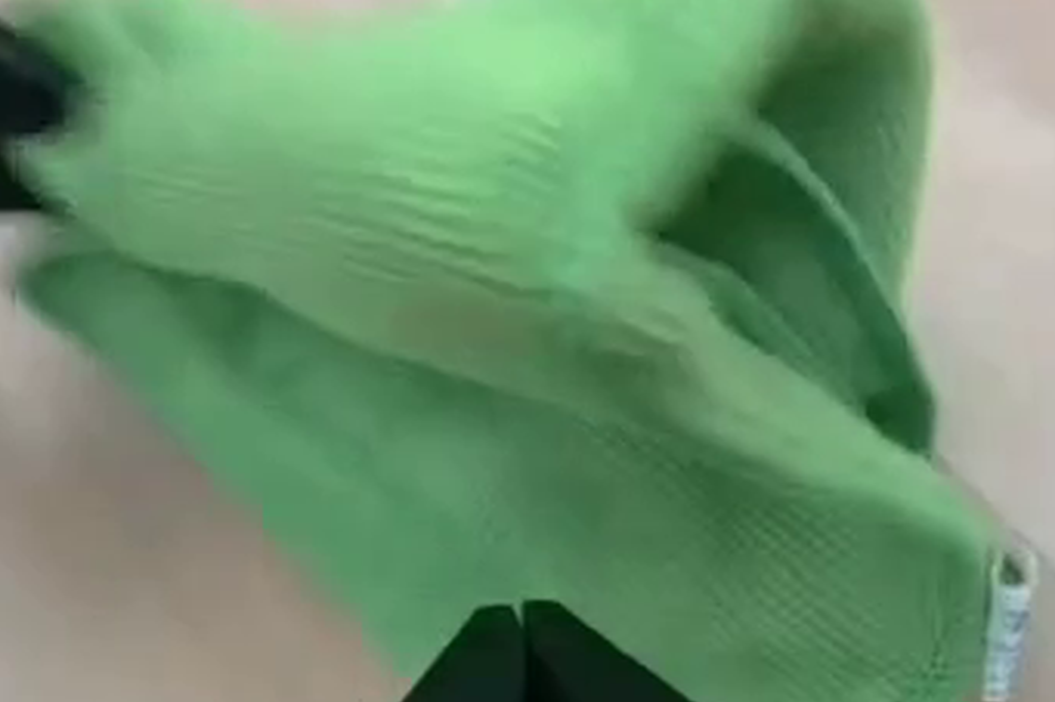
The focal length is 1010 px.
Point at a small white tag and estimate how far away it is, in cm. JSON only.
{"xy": [1013, 579], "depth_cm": 13.7}
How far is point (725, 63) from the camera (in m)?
0.13
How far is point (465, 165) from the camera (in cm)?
12.9
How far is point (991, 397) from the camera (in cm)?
14.5
